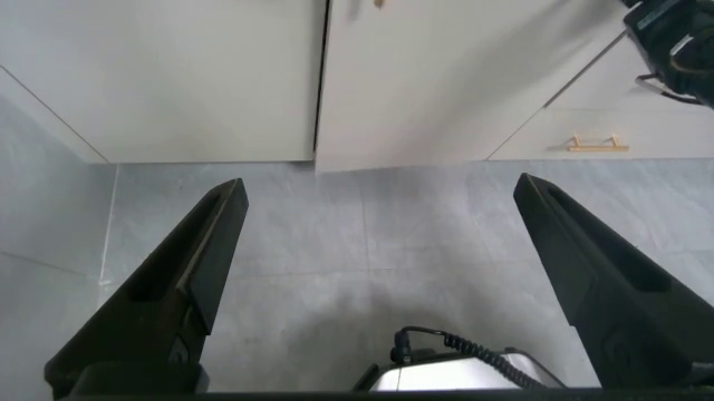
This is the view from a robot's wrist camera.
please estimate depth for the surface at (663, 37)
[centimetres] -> That's 33.3 centimetres.
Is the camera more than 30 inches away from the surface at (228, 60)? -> no
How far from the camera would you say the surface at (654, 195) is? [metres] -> 1.013 metres or so.
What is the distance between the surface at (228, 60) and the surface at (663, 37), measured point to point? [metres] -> Best guess: 0.469 metres.
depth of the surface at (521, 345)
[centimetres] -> It's 79.8 centimetres away.
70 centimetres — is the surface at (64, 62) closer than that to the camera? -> yes
